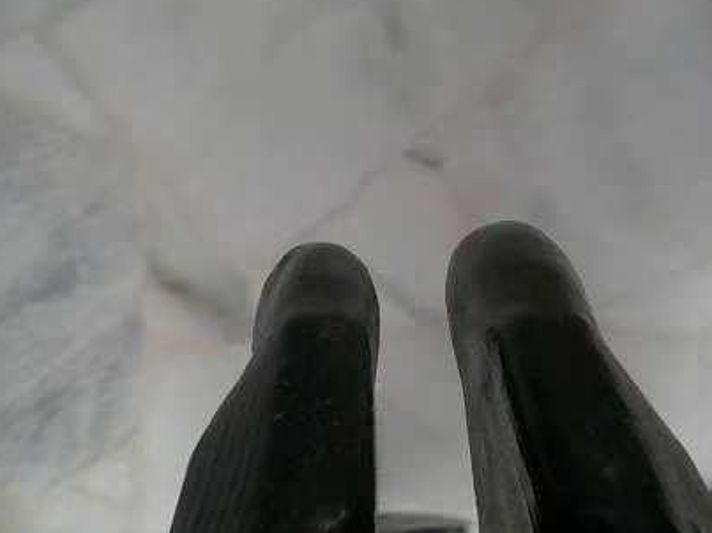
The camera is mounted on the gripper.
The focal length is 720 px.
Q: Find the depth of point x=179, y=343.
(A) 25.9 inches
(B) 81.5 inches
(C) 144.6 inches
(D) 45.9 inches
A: A
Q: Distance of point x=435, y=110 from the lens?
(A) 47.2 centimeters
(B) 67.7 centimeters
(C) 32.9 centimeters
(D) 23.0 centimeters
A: B
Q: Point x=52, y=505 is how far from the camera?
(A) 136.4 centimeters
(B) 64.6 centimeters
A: B
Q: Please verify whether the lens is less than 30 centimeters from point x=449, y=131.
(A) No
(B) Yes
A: A
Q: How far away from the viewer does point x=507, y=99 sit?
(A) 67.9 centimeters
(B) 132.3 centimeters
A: A
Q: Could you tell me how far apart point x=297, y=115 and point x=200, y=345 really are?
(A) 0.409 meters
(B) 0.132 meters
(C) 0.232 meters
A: C
